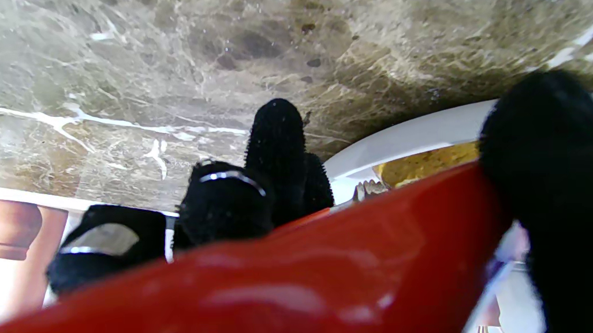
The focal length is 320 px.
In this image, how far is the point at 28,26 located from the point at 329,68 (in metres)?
0.141

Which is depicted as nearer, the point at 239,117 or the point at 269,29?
the point at 269,29

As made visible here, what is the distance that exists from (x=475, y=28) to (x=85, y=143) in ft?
0.826

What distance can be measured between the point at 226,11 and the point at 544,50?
140 millimetres

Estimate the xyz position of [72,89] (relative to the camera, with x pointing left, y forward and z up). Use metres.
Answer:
(0.129, 0.171, 0.045)

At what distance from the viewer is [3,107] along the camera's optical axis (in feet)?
0.608

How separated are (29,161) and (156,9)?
0.225 m

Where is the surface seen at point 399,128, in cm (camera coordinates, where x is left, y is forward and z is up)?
(-5.5, 18.0, 2.0)

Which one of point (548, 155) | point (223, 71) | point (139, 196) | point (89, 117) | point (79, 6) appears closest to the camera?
point (548, 155)

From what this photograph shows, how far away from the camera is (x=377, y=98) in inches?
7.06

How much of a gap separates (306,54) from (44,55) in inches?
5.16

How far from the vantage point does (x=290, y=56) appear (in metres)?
0.151

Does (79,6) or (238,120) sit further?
(238,120)

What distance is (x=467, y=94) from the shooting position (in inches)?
7.05

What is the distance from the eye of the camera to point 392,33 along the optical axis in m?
0.141

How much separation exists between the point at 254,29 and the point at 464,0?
0.081m

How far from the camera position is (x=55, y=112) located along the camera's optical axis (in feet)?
0.624

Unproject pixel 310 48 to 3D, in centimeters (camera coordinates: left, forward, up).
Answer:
(-0.6, 14.7, 5.3)

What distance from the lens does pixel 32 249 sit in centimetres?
36.1

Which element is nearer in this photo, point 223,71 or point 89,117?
point 223,71

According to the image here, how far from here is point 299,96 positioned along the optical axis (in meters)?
0.178

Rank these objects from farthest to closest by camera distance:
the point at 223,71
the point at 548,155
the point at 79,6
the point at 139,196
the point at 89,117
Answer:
the point at 139,196 → the point at 89,117 → the point at 223,71 → the point at 79,6 → the point at 548,155

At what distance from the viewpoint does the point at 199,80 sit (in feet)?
0.541
